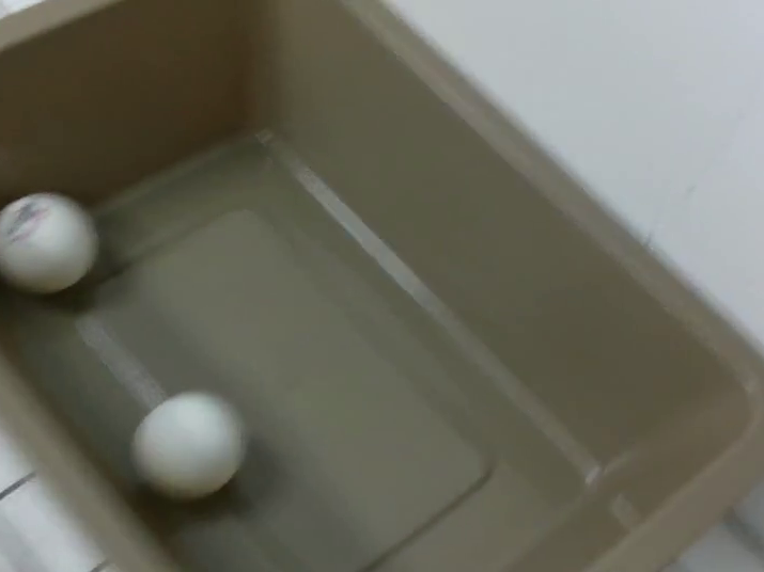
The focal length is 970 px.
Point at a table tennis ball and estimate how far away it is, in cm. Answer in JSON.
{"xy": [42, 233], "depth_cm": 38.9}
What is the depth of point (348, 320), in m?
0.429
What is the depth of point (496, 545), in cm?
39.2
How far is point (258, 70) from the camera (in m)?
0.434
